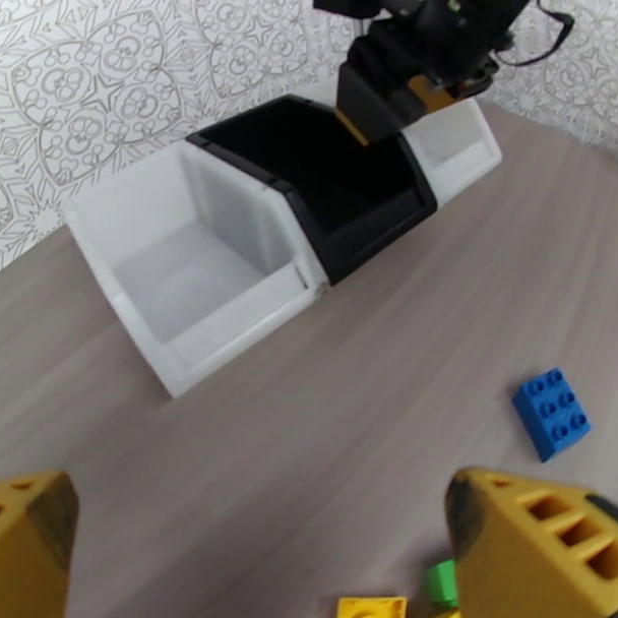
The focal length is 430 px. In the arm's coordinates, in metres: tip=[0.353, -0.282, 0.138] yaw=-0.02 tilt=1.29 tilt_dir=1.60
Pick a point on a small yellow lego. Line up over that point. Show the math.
Small yellow lego: at (350, 606)
Going straight down, the gripper lands at: (296, 574)
Offset right in the picture ≈ 0.025 m
Offset up in the picture ≈ -0.021 m
Picture right, in the arm's axes = (cos(yaw), sin(yaw)) = (cos(-0.02), sin(-0.02)) = (1.000, -0.020)
Picture up, in the arm's axes = (-sin(yaw), cos(yaw)) = (0.020, 1.000)
Move = offset right × picture right + offset up × picture up = 0.025 × (1.000, -0.020) + (-0.021) × (0.020, 1.000) = (0.025, -0.022) m
Target = tip + move = (0.353, -0.282) + (0.025, -0.022) = (0.378, -0.304) m
Length of the move = √(0.025² + (-0.022)²) = 0.033 m
Lined up before moving (within 0.02 m)? 0.033 ≥ 0.02, so no
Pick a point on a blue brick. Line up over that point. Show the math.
Blue brick: at (547, 407)
Going straight down, the gripper lands at: (296, 574)
Offset right in the picture ≈ 0.147 m
Offset up in the picture ≈ 0.059 m
Picture right, in the arm's axes = (cos(yaw), sin(yaw)) = (cos(-0.02), sin(-0.02)) = (1.000, -0.020)
Picture up, in the arm's axes = (-sin(yaw), cos(yaw)) = (0.020, 1.000)
Move = offset right × picture right + offset up × picture up = 0.147 × (1.000, -0.020) + 0.059 × (0.020, 1.000) = (0.148, 0.056) m
Target = tip + move = (0.353, -0.282) + (0.148, 0.056) = (0.501, -0.226) m
Length of the move = √(0.148² + 0.056²) = 0.158 m
Lined up before moving (within 0.02 m)? 0.158 ≥ 0.02, so no
